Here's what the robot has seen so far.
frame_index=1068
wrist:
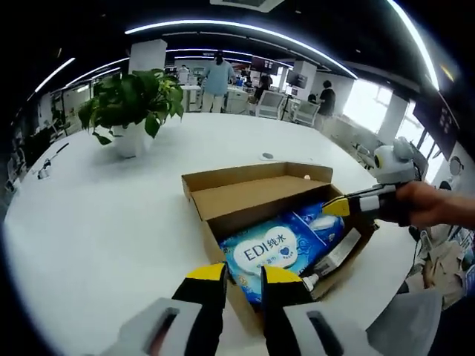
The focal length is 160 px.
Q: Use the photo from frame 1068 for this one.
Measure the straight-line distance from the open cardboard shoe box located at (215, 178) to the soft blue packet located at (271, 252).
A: It's about 200 mm.
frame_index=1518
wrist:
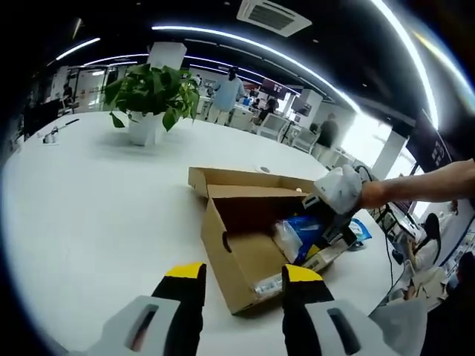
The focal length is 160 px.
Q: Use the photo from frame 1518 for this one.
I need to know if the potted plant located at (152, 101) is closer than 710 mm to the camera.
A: Yes
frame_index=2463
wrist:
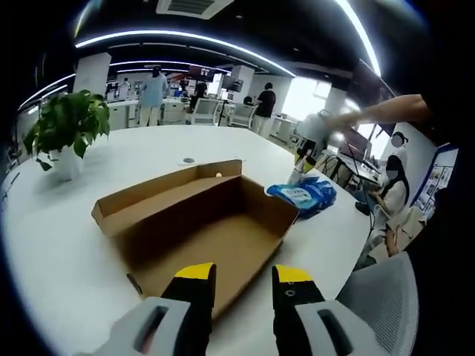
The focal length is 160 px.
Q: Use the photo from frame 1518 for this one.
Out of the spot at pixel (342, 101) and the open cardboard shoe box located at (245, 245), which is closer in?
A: The open cardboard shoe box located at (245, 245), I think.
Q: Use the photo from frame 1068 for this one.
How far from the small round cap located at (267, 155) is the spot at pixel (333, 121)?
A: Roughly 3512 mm.
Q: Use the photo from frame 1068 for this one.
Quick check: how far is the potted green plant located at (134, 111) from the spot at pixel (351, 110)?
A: My estimate is 5262 mm.
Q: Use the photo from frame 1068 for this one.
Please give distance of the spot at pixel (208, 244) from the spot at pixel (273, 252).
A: Approximately 98 mm.
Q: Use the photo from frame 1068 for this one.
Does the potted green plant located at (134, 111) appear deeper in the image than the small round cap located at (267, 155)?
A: No
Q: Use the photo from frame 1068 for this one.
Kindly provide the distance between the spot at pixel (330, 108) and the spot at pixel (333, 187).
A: I get 3303 mm.
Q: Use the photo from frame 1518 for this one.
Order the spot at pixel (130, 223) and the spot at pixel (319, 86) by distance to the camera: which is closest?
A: The spot at pixel (130, 223), by the look of it.
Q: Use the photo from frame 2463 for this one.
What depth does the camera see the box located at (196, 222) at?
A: About 304 mm from the camera.
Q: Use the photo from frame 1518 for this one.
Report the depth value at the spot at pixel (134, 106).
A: The camera is 308 mm from the spot at pixel (134, 106).
